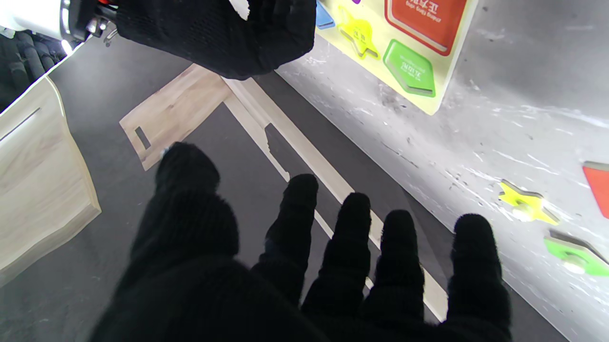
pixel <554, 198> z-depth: 16.4 cm
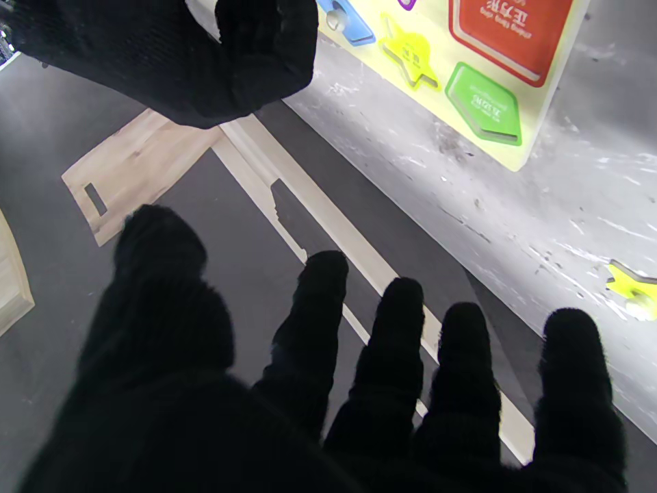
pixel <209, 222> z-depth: 56.7 cm
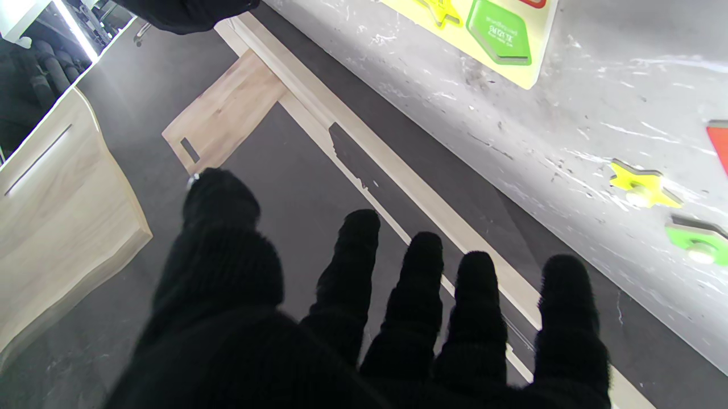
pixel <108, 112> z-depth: 69.3 cm
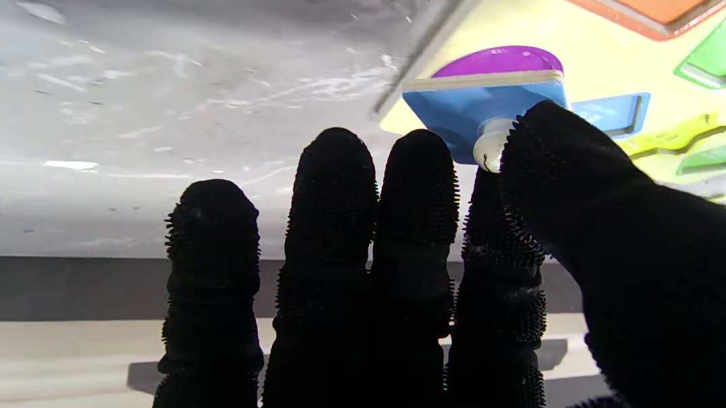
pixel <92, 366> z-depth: 33.3 cm
